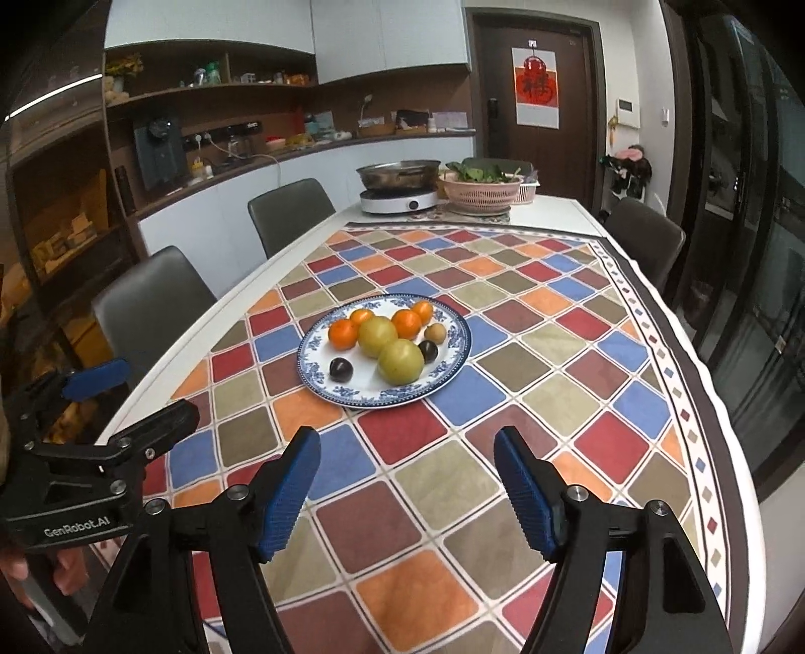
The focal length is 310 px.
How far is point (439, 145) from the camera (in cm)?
166.9
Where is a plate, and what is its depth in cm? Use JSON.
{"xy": [367, 389], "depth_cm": 33.1}
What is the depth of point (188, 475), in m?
0.254
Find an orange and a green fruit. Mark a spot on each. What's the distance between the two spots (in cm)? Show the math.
Orange: at (406, 321), depth ≈ 37.7 cm
Green fruit: at (401, 361), depth ≈ 31.6 cm
Gap across the image ≈ 4.7 cm
Depth gap = 37.7 - 31.6 = 6.1 cm
Distance = √(gap across the image² + depth gap²) = √(4.7² + 6.1²) = 7.7 cm
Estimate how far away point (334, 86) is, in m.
1.604
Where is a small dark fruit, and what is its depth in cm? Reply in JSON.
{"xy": [342, 371], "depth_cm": 33.5}
